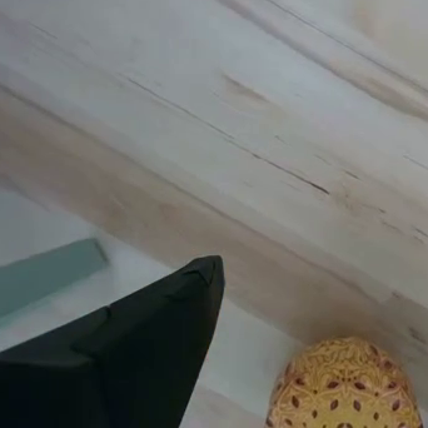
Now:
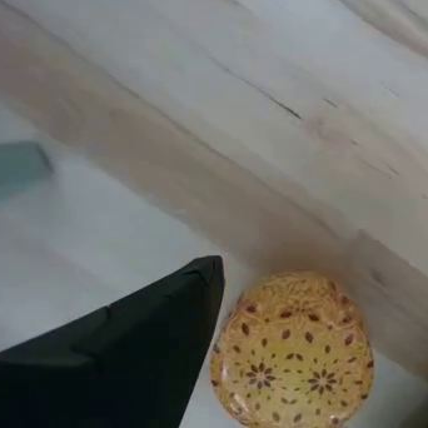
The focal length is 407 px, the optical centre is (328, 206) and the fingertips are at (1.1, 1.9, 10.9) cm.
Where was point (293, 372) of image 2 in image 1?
out of view
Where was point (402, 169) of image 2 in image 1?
out of view
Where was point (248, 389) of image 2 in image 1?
out of view
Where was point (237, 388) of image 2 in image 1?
out of view
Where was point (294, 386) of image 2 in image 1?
out of view
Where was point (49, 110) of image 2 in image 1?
[104, 210]
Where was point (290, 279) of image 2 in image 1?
[334, 348]
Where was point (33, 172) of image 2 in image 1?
[92, 267]
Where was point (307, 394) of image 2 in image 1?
out of view
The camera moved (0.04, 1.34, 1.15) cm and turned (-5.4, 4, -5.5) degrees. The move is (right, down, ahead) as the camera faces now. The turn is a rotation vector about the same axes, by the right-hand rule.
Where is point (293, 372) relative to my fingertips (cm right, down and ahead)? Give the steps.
In image 1: out of view, so can't triangulate
Depth ≈ 15.1 cm
Right of the camera = (x − centre x) × depth ÷ focal length = (293 − 328) × 15.1 ÷ 407 = -1.3 cm
Down from the camera = (y − centre y) × depth ÷ focal length = (372 − 206) × 15.1 ÷ 407 = 6.2 cm
Offset = (right, down, depth) − fingertips = (-1.3, 6.2, 15.1) − (1.1, 1.9, 10.9) = (-2.4, 4.3, 4.2) cm
Would the fingertips close on that exact spot? no
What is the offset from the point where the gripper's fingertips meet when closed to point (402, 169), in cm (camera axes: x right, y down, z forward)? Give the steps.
In image 1: out of view, so can't triangulate
Depth ≈ 17.7 cm
Right of the camera = (x − centre x) × depth ÷ focal length = (402 − 328) × 17.7 ÷ 407 = 3.2 cm
Down from the camera = (y − centre y) × depth ÷ focal length = (169 − 206) × 17.7 ÷ 407 = -1.6 cm
Offset = (right, down, depth) − fingertips = (3.2, -1.6, 17.7) − (1.1, 1.9, 10.9) = (2.1, -3.5, 6.8) cm
Would the fingertips close on that exact spot? no
